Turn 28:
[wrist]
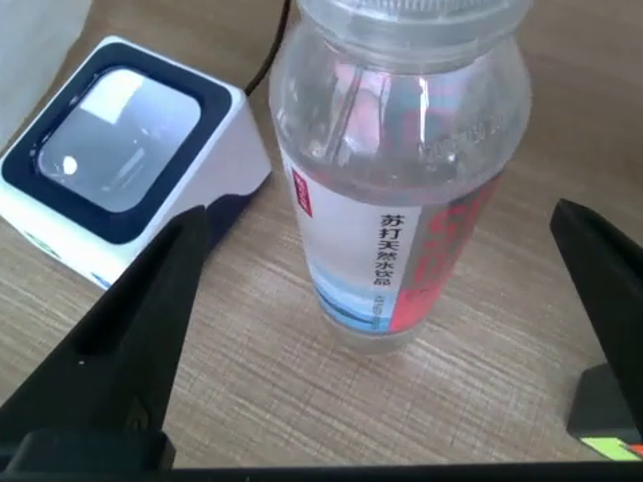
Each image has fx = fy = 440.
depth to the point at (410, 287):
12.8 cm
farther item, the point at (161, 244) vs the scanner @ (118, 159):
the scanner @ (118, 159)
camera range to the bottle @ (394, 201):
8.6 cm
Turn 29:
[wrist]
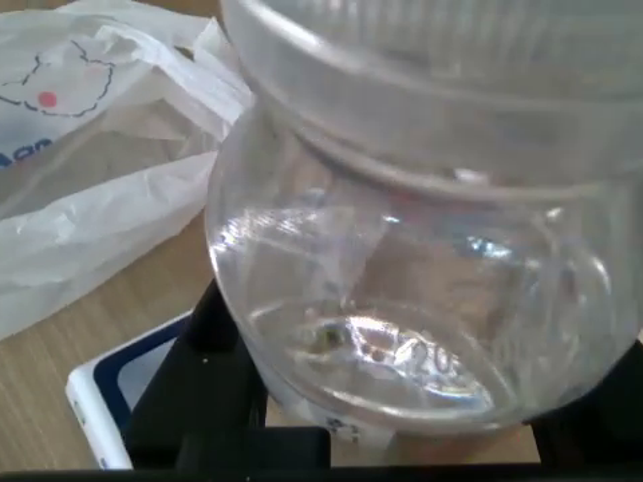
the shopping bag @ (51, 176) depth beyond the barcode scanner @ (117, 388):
9.6 cm
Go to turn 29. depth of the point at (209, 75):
40.4 cm
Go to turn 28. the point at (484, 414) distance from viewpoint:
20.3 cm
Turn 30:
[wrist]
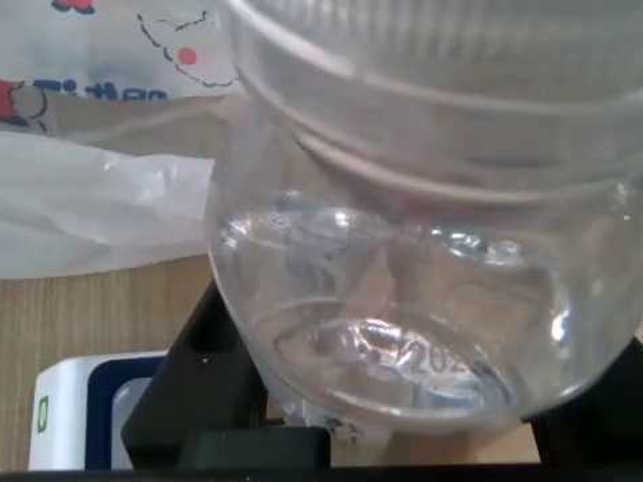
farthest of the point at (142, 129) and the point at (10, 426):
the point at (142, 129)
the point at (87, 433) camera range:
21.5 cm
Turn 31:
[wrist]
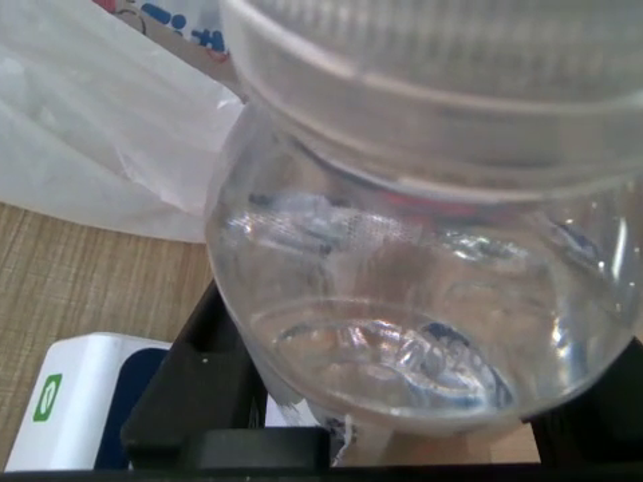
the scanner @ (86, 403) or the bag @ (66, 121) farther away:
the bag
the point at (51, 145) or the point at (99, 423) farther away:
the point at (51, 145)
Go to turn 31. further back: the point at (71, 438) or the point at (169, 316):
the point at (169, 316)
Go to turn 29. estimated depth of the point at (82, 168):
40.8 cm
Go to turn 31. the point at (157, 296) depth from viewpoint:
24.3 cm
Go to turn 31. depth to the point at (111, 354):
16.7 cm
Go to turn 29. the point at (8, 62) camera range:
35.4 cm
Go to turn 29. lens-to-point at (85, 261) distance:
35.1 cm
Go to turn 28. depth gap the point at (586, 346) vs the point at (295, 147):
12.5 cm
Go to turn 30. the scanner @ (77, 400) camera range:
22.0 cm
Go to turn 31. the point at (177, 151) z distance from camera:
19.9 cm
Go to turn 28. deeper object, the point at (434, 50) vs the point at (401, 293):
the point at (401, 293)
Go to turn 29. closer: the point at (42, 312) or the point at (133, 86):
the point at (42, 312)
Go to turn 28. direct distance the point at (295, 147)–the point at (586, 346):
20.1 cm
